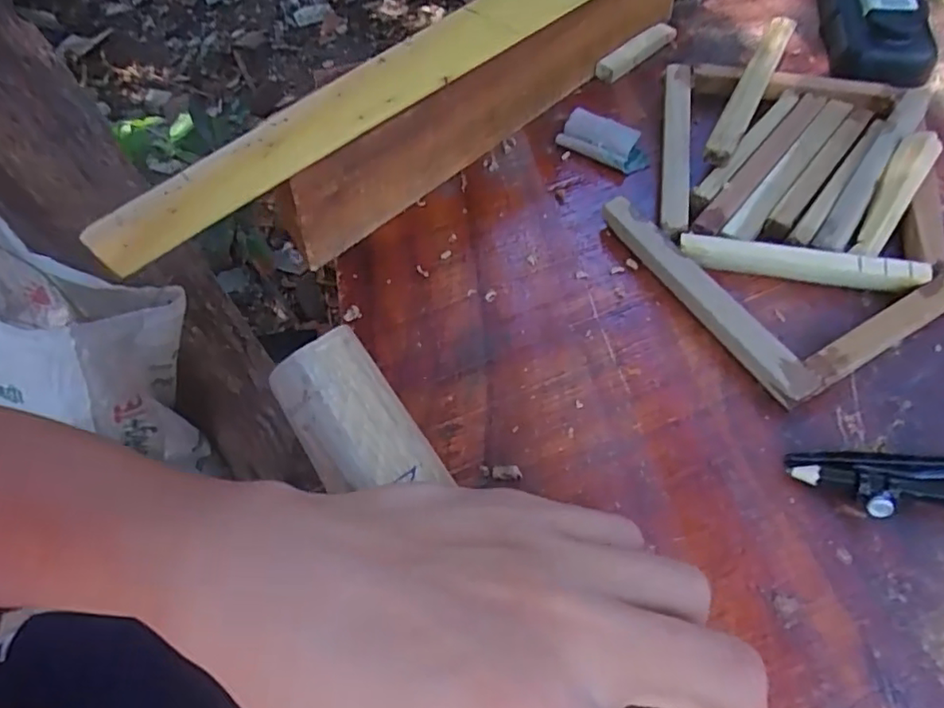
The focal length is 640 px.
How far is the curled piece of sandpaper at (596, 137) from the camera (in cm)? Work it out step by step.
Edges: (563, 125), (647, 160)
True size ≈ 4.9 cm
Size in the image = √((647 - 563)² + (160 - 125)²) = 91 px
Distance = focal length · true size / size in the image = 640 · 4.9 / 91 = 34.5 cm
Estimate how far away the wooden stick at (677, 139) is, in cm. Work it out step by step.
Edges: (676, 63), (674, 237)
True size ≈ 9.0 cm
Size in the image = √((676 - 674)² + (237 - 63)²) = 174 px
Distance = focal length · true size / size in the image = 640 · 9.0 / 174 = 33.1 cm
